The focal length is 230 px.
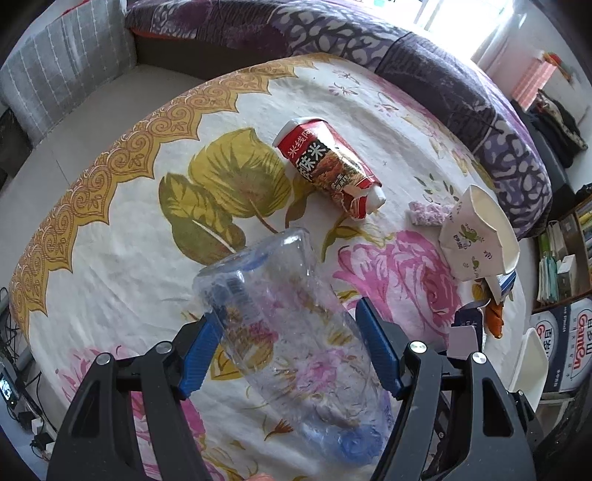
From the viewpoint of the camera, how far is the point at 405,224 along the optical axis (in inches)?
8.15

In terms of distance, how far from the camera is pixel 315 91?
0.257 metres

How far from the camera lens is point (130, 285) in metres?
0.144

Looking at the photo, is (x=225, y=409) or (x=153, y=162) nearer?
(x=225, y=409)

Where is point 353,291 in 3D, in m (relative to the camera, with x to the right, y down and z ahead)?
(0.049, 0.037, 0.174)

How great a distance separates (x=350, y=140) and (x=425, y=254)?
149 mm

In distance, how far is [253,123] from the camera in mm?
220

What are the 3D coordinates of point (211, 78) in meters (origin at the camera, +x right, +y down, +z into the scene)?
(-0.273, -0.571, 0.593)

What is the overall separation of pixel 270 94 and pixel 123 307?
286 millimetres

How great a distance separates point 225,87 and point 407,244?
292 mm

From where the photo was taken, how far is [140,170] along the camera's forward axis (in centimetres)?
17.8

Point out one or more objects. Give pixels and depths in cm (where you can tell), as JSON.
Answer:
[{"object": "red crushed cup", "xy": [329, 167], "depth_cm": 15.9}, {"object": "white paper cup", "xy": [477, 237], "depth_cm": 15.4}, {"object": "pink wrapper", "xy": [426, 213], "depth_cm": 20.4}, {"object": "clear crushed plastic bottle", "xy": [289, 322]}, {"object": "flowered tablecloth", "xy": [111, 259], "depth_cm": 14.6}]

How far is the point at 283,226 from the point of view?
18.3 cm

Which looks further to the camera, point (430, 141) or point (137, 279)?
point (430, 141)

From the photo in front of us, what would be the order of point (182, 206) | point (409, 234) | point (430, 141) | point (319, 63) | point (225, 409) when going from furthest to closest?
point (319, 63) > point (430, 141) > point (409, 234) > point (182, 206) > point (225, 409)

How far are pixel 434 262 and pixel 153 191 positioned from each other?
27.7 centimetres

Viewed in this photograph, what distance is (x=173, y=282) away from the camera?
0.497 feet

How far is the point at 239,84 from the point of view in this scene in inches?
9.78
